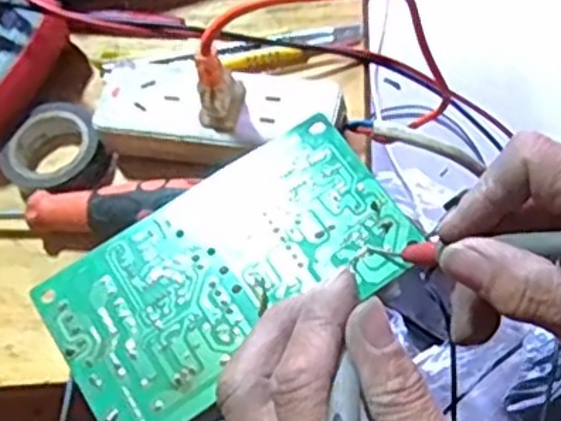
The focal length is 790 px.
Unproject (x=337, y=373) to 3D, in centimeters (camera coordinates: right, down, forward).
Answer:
(2.0, 5.5, 26.7)

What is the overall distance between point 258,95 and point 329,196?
7.2 centimetres

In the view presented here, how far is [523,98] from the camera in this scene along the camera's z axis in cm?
99.5

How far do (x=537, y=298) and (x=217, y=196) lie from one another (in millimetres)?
156

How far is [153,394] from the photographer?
33.1 cm

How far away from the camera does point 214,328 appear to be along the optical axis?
0.337 m

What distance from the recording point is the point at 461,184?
0.969m

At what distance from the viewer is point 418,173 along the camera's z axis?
938 millimetres

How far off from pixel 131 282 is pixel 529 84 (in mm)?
788

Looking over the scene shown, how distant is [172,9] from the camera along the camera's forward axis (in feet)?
1.521

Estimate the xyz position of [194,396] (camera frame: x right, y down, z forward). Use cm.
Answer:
(-3.3, 7.4, 32.7)

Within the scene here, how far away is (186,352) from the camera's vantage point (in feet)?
1.101

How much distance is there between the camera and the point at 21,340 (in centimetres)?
39.2

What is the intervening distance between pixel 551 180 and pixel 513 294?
0.043 m

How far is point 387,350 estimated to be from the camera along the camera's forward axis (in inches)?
10.63

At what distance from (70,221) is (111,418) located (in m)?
0.107

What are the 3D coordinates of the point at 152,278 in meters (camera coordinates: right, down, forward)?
(-0.052, 0.029, 0.352)

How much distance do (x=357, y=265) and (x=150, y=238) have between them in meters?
0.092
